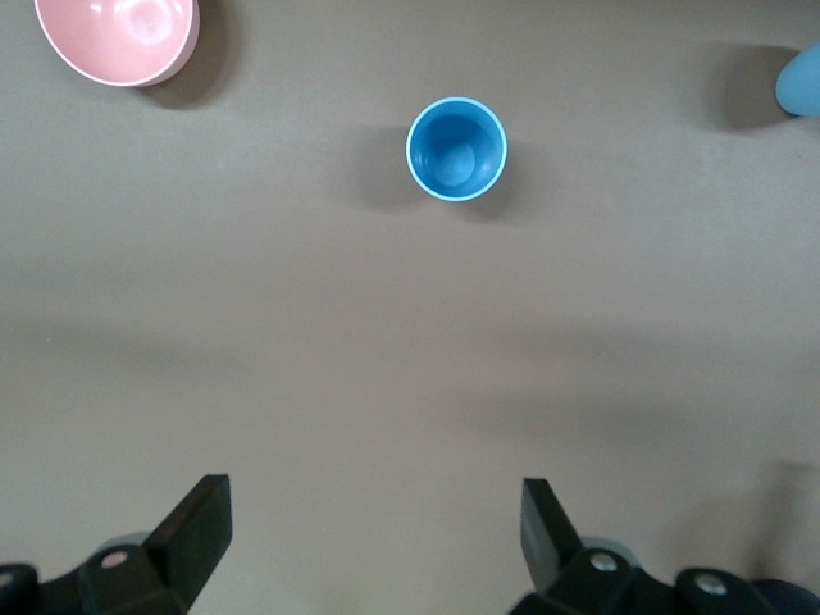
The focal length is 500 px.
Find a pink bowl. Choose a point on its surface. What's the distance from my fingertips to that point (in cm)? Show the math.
Where the fingertips would meet: pixel (380, 490), depth ~ 16.4 cm
Pink bowl: pixel (117, 36), depth ~ 46.1 cm
Forward = object depth - fingertip depth = 46.1 - 16.4 = 29.7 cm
Right of the fingertips ~ -26.7 cm
Down from the fingertips ~ -31.6 cm
Total distance = sqrt(forward**2 + right**2 + down**2) = sqrt(29.7**2 + (-26.7)**2 + (-31.6)**2) = 50.9 cm
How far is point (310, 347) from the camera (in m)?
0.532
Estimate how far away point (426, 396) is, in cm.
54.0
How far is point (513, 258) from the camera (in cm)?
50.7
